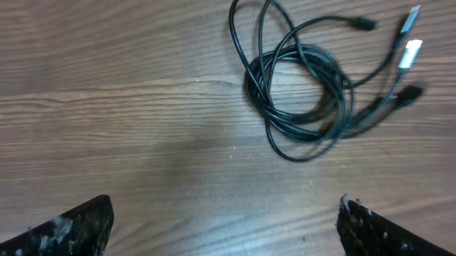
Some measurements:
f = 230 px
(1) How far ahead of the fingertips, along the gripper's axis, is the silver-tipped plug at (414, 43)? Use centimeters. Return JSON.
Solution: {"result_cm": 17.9}
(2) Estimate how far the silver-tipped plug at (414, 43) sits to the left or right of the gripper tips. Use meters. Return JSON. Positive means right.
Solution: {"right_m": 0.191}
